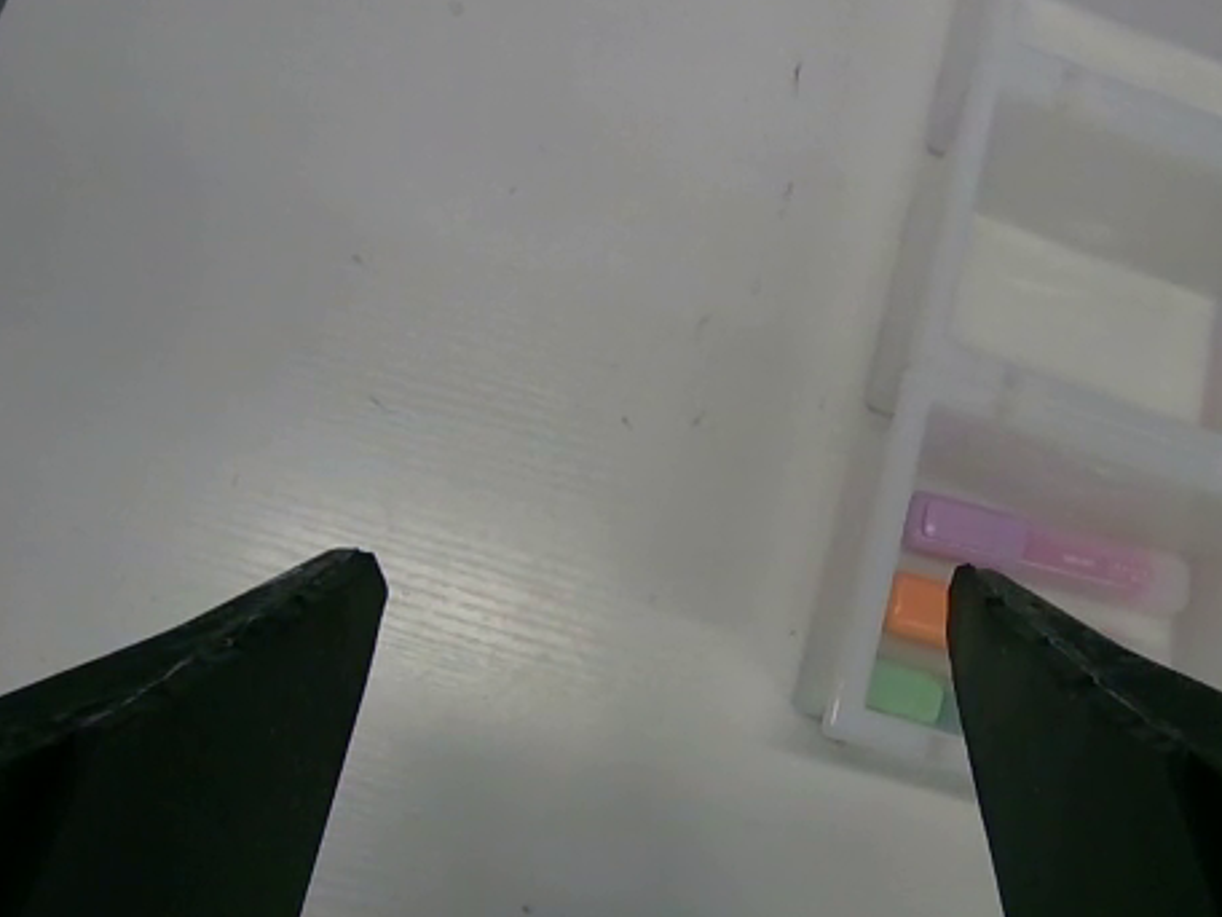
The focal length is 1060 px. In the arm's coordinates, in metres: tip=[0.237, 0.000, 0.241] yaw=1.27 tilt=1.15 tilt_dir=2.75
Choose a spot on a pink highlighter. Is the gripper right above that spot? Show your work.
Pink highlighter: pixel (947, 529)
Spot straight below the gripper: (549, 679)
Gap right in the picture ≈ 0.142 m
Gap up in the picture ≈ 0.056 m
Picture right, in the arm's axes = (cos(yaw), sin(yaw)) = (cos(1.27), sin(1.27)) = (0.296, 0.955)
Picture up, in the arm's axes = (-sin(yaw), cos(yaw)) = (-0.955, 0.296)
Move = gap right × picture right + gap up × picture up = 0.142 × (0.296, 0.955) + 0.056 × (-0.955, 0.296) = (-0.011, 0.152) m
Goal = tip + move = (0.237, 0.000) + (-0.011, 0.152) = (0.226, 0.152) m
Length of the move = √((-0.011)² + 0.152²) = 0.152 m
Lined up (within 0.02 m)? 0.152 ≥ 0.02, so no
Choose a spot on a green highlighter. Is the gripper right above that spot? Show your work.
Green highlighter: pixel (893, 690)
Spot straight below the gripper: (549, 679)
Gap right in the picture ≈ 0.120 m
Gap up in the picture ≈ -0.002 m
Picture right, in the arm's axes = (cos(yaw), sin(yaw)) = (cos(1.27), sin(1.27)) = (0.296, 0.955)
Picture up, in the arm's axes = (-sin(yaw), cos(yaw)) = (-0.955, 0.296)
Move = gap right × picture right + gap up × picture up = 0.120 × (0.296, 0.955) + (-0.002) × (-0.955, 0.296) = (0.037, 0.114) m
Goal = tip + move = (0.237, 0.000) + (0.037, 0.114) = (0.274, 0.114) m
Length of the move = √(0.037² + 0.114²) = 0.120 m
Lined up (within 0.02 m)? 0.120 ≥ 0.02, so no
